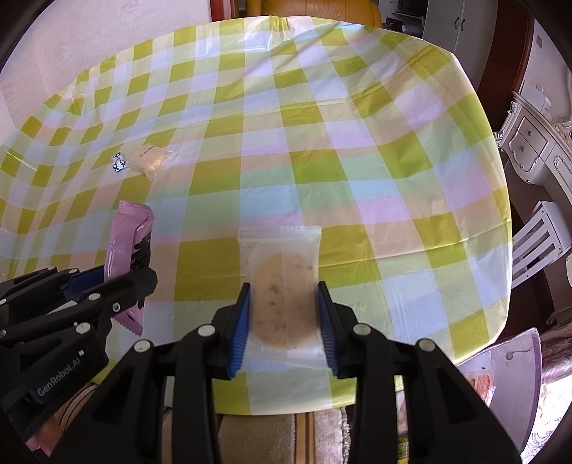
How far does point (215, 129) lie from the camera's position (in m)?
0.282

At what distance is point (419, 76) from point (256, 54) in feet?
1.107

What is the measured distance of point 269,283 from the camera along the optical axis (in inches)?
4.49

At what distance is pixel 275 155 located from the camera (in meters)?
0.244

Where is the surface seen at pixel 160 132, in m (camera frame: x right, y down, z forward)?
(-0.206, -0.171, 0.293)

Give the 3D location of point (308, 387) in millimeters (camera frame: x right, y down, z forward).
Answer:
(16, 104, 123)

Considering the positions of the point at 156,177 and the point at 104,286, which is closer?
the point at 104,286

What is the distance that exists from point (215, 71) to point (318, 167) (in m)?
0.342

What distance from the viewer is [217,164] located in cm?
23.9

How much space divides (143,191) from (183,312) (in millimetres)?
159

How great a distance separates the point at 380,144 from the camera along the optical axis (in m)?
0.246

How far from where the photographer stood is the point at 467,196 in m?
0.175

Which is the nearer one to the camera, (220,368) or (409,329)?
(220,368)

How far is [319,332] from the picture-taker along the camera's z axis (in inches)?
4.04

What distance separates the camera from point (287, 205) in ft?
0.674

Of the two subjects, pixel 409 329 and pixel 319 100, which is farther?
pixel 319 100

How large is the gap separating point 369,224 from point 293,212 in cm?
7.1
